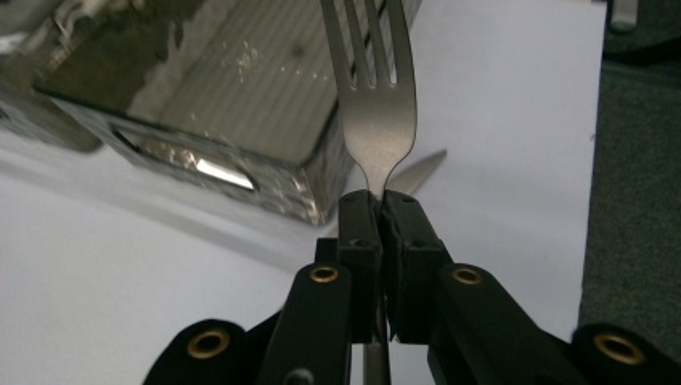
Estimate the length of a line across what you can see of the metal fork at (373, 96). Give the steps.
Real span ~ 2.8 cm
Opposite edges: (339, 102), (415, 90)
Span in the image = sqrt((415 - 339)**2 + (102 - 90)**2) = 77 px
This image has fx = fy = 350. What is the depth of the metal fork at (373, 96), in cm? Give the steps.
Depth = focal length * real span / span in the image = 350 * 2.8 / 77 = 12.7 cm
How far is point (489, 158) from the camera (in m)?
0.218
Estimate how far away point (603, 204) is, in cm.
81.4
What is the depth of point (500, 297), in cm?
6.5
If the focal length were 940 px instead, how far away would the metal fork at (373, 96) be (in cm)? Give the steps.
Depth = focal length * real span / span in the image = 940 * 2.8 / 77 = 34.2 cm
